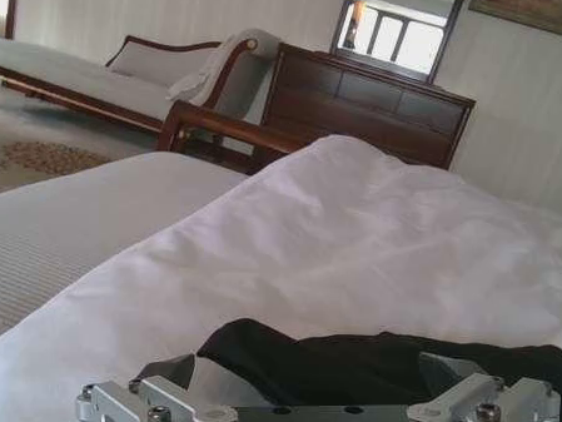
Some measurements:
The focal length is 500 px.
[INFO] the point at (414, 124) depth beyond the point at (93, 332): 266 cm
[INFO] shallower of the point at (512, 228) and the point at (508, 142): the point at (512, 228)
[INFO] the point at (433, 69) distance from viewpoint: 321 cm
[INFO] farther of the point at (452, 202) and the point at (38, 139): the point at (38, 139)
